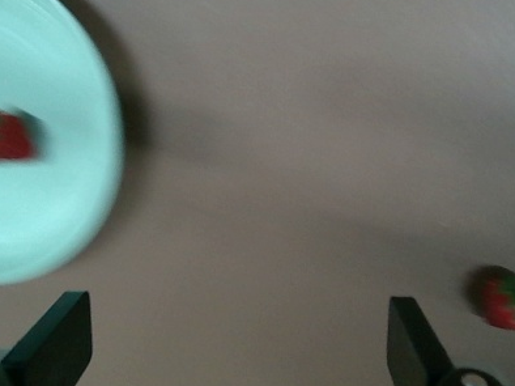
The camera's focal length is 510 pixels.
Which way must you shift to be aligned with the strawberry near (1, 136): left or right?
Left.

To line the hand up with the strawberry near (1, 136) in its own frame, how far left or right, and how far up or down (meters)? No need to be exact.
Left by 0.14 meters, up by 0.05 meters.

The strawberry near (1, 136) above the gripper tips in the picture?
Yes.

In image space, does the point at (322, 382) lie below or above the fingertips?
Below.

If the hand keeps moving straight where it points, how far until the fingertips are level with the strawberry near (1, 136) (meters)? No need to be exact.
0.12 meters.

